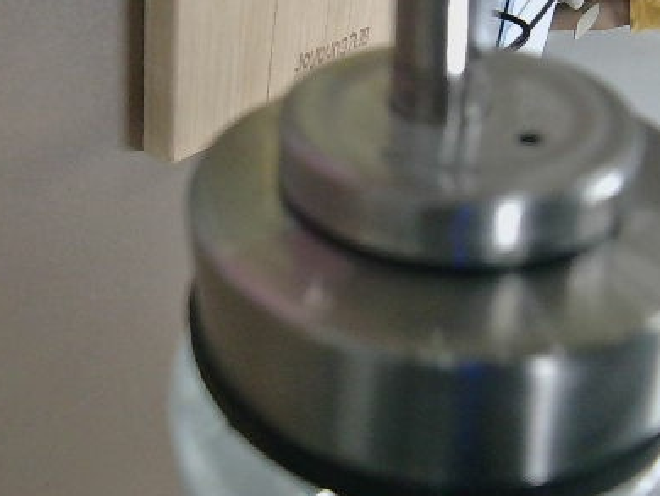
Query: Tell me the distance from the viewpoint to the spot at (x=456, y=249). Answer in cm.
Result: 14.3 centimeters
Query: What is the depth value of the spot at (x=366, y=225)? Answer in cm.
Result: 14.5 centimeters
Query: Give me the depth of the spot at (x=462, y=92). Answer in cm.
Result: 14.9 centimeters
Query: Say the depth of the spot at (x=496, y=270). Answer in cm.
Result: 14.6 centimeters
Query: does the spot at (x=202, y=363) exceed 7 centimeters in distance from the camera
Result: yep
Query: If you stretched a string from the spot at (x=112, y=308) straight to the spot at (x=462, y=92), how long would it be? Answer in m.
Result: 0.246 meters
